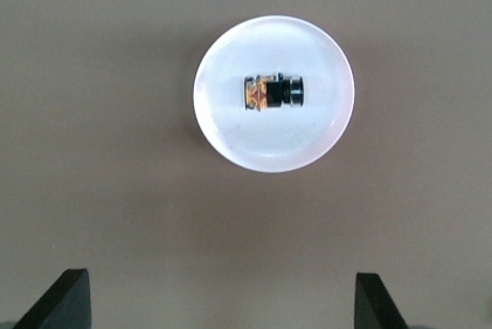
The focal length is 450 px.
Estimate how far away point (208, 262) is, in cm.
60.5
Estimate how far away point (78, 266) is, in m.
0.599
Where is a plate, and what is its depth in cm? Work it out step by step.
Pixel: (272, 139)
Endpoints: (194, 94), (353, 94)
Size in the image = 353 − 194 = 159 px
Actual size ≈ 18.5 cm
Depth = focal length × actual size ÷ size in the image = 450 × 18.5 ÷ 159 = 52.4 cm
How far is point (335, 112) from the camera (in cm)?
54.2
